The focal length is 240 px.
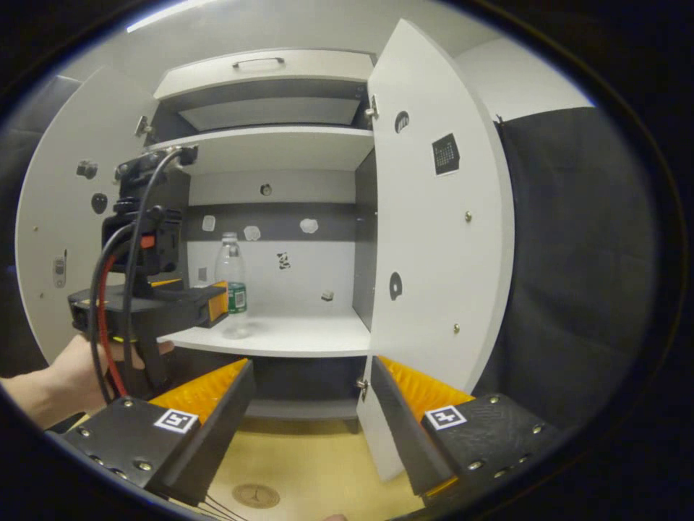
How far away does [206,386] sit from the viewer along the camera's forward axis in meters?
0.089

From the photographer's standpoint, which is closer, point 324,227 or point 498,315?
point 498,315

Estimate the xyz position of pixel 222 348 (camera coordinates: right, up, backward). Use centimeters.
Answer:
(-22.7, -18.9, -35.5)

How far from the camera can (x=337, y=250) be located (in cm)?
65.9

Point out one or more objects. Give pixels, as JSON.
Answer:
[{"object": "bottle", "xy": [232, 278]}, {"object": "round coaster", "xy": [255, 496]}, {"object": "wooden tabletop", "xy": [316, 470]}]

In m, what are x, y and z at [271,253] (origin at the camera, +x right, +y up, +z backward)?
(-0.211, 0.023, -0.621)

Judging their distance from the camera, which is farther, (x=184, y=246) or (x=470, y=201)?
(x=184, y=246)

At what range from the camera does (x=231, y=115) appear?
1.531 feet

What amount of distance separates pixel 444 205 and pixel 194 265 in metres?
0.664

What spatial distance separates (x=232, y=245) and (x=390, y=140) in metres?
0.368

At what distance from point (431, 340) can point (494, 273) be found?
11.2cm

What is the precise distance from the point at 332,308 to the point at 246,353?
0.311 meters

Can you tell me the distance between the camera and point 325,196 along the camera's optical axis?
63.9 centimetres

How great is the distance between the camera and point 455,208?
18.2 centimetres

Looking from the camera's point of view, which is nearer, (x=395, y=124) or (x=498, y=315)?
(x=498, y=315)

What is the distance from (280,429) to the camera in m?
0.435

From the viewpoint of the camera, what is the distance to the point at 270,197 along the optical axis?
60.7 centimetres

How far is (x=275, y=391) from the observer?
500mm
